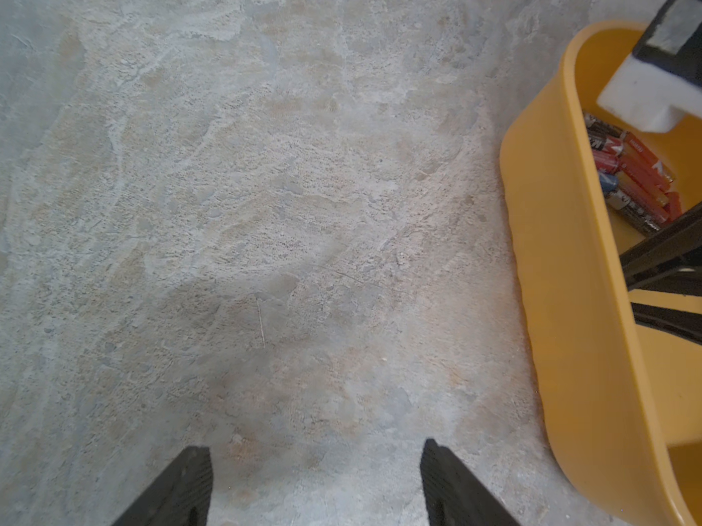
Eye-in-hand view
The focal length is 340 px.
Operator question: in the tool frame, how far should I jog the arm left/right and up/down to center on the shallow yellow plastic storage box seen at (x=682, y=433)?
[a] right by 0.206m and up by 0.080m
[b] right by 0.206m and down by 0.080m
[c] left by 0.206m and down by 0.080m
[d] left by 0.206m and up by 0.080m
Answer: [b] right by 0.206m and down by 0.080m
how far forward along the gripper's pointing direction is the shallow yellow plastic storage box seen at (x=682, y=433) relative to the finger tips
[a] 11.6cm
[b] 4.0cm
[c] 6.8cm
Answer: [c] 6.8cm
